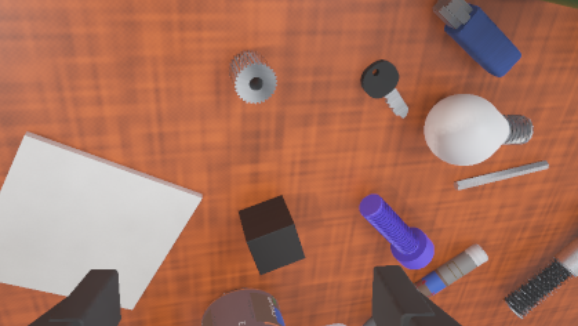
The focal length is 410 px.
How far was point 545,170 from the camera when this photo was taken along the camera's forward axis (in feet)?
0.967

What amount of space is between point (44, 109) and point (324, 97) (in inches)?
5.32

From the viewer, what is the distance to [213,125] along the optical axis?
0.683ft

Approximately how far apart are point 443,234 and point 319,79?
15.9cm

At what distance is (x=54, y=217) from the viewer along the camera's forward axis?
0.207m

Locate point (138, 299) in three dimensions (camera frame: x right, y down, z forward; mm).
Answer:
(-91, 82, 251)

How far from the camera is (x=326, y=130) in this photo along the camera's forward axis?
0.229 meters

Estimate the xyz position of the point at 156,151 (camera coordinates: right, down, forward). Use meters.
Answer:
(-0.068, -0.006, 0.207)

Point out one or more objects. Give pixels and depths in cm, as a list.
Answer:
- plug [476,33]: 20.6 cm
- gear [248,69]: 17.7 cm
- block [271,235]: 22.1 cm
- key [384,84]: 21.9 cm
- bolt [397,234]: 25.8 cm
- bulb [472,129]: 21.0 cm

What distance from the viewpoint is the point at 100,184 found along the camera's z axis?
204 millimetres

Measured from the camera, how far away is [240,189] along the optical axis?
9.22 inches

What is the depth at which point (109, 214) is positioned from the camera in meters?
0.215

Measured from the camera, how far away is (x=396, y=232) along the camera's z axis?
259 millimetres
